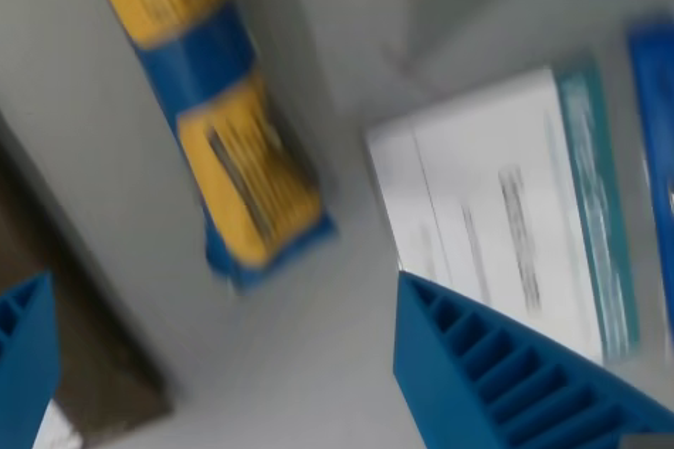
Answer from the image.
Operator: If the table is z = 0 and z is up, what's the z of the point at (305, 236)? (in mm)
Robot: 22 millimetres
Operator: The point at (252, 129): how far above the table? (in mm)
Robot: 30 millimetres
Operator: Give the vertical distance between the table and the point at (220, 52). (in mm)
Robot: 31 millimetres
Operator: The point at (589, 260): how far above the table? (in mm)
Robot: 0 millimetres
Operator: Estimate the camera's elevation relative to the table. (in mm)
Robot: 270 millimetres
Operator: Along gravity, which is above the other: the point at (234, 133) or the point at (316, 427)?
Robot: the point at (234, 133)
